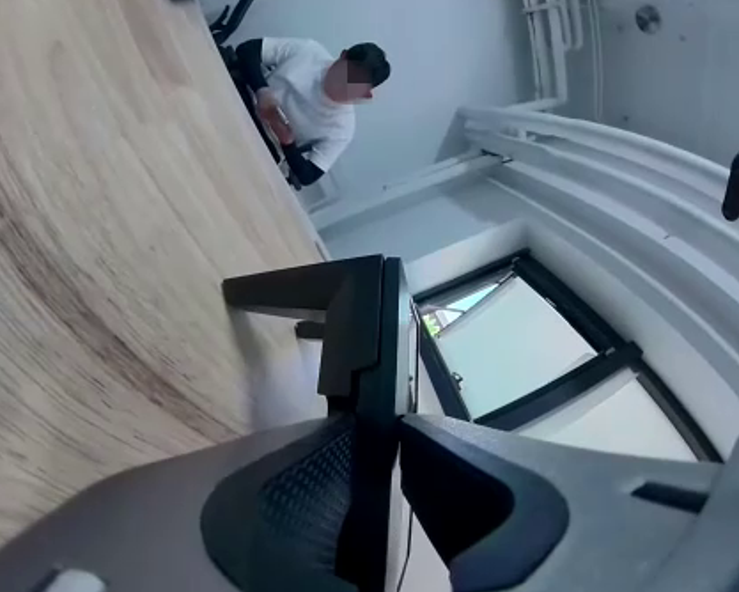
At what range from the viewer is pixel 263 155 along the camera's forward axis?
0.336m

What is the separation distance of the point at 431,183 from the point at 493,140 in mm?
585

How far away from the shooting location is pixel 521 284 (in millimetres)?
1623

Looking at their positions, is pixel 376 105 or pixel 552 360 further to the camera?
pixel 376 105

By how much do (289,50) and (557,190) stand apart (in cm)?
160.8

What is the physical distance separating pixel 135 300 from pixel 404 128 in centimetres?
240.4

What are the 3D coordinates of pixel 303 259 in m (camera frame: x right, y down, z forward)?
(-0.087, -0.048, 0.350)

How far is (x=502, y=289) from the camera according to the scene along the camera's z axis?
166.2 centimetres

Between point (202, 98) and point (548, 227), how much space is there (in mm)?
1636

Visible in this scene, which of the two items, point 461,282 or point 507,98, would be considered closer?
point 461,282

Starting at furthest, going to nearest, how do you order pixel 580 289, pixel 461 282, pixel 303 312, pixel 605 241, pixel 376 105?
pixel 376 105
pixel 461 282
pixel 580 289
pixel 605 241
pixel 303 312

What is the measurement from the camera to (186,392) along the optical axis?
9.2 centimetres

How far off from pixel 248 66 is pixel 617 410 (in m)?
2.044

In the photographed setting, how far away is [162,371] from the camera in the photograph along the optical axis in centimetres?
8.5

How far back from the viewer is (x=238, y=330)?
0.145 metres

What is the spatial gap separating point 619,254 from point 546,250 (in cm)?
43.4

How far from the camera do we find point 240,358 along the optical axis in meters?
0.136

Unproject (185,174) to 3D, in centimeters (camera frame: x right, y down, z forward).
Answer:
(-11.5, -7.4, 14.1)

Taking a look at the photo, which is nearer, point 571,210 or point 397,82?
point 571,210

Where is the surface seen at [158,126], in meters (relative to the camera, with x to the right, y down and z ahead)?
(-0.130, -0.102, 0.124)

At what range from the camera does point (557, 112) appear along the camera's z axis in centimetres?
164.0

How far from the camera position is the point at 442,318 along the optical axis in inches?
70.66

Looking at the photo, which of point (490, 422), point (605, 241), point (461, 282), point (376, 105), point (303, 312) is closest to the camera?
point (303, 312)
